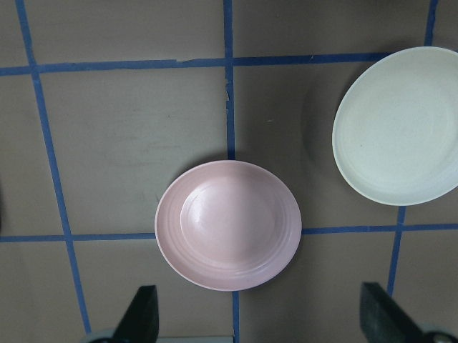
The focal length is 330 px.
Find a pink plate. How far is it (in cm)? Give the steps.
Location: (227, 217)
Edge pixels: (155, 225), (300, 225)
Apparent size = 300 - 155 = 145 px
Physical size ~ 20.4 cm
Distance = focal length * physical size / apparent size = 330 * 20.4 / 145 = 46.4 cm
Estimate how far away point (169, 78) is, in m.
0.417
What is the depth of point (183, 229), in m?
0.482
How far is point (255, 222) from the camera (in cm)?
48.2
